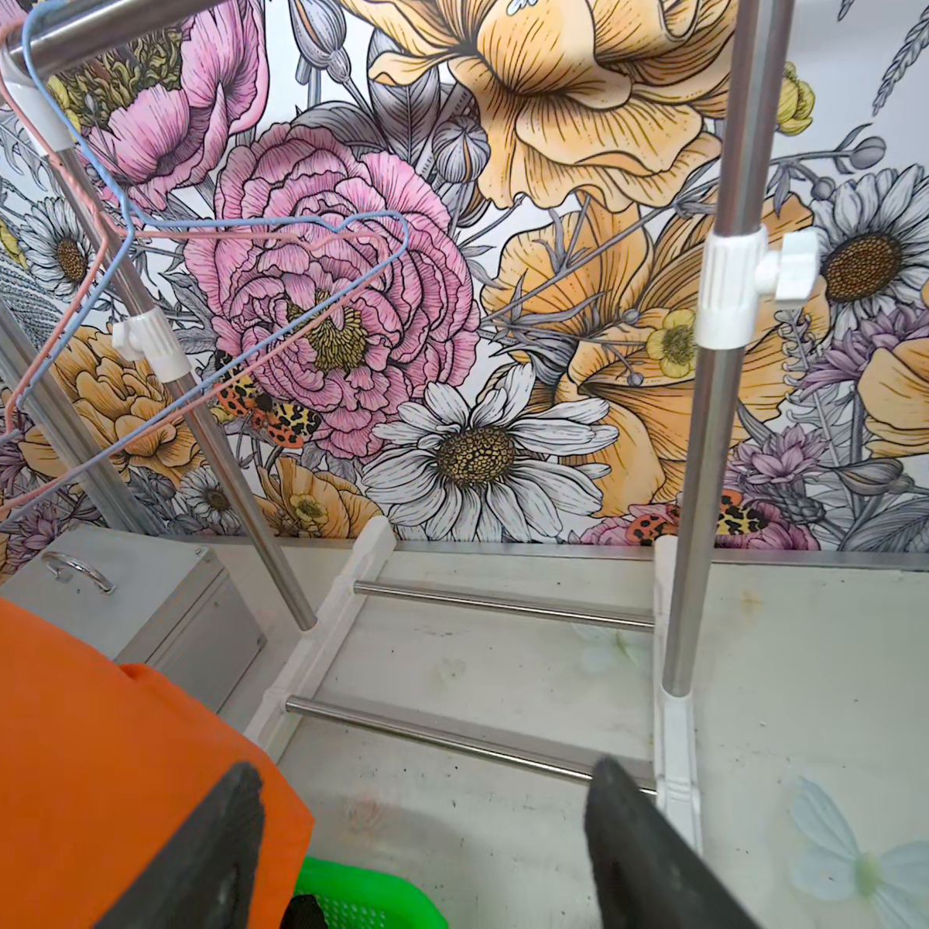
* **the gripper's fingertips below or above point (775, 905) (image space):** Above.
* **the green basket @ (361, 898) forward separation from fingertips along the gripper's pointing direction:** 142 mm.
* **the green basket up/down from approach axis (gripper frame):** 314 mm down.
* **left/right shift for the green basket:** 44 mm left.
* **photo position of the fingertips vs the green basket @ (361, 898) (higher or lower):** Higher.
